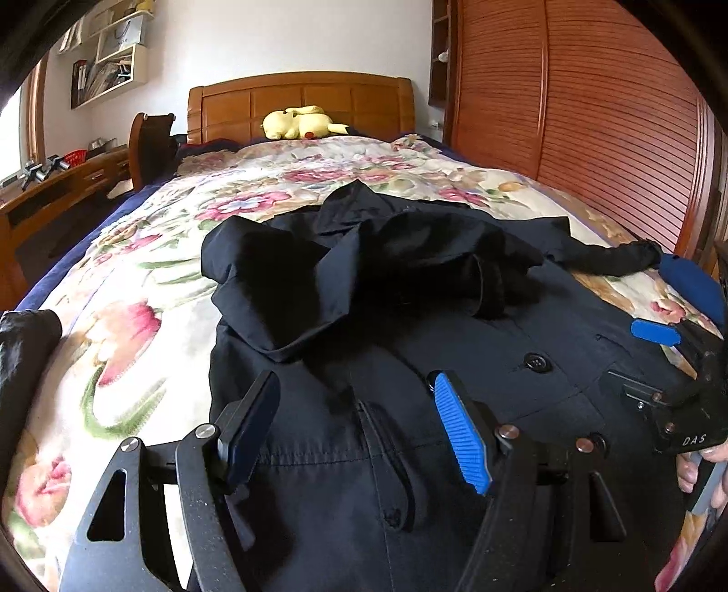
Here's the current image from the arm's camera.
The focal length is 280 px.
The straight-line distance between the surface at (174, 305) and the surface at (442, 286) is 27.4 centimeters.
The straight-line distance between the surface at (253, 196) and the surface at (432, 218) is 52.6 centimeters.
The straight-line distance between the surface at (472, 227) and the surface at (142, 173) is 123.0 centimeters.
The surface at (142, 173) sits 79.8 centimeters from the camera.
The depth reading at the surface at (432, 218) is 21.2 centimeters.
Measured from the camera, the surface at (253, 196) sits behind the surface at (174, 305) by 33.7 centimeters.
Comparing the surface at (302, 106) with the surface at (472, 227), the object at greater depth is the surface at (302, 106).
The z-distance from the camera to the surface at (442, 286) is 23.8 centimeters.
